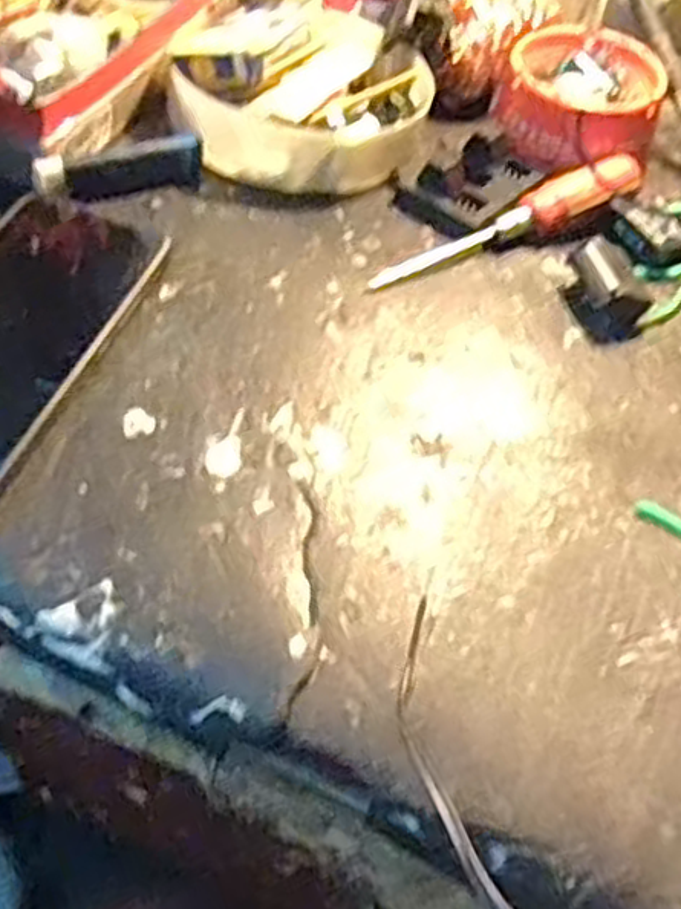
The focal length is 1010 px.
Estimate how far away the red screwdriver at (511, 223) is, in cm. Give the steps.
Edge pixels: (370, 291), (636, 159)
Actual size across the view ≈ 13.9 cm
Apparent size = √((636 − 370)² + (291 − 159)²) = 297 px
Depth = focal length × actual size / apparent size = 1010 × 13.9 / 297 = 47.3 cm
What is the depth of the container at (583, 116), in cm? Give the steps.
Edge pixels: (492, 97), (666, 97)
Actual size across the view ≈ 9.1 cm
Apparent size = 666 − 492 = 174 px
Depth = focal length × actual size / apparent size = 1010 × 9.1 / 174 = 52.8 cm
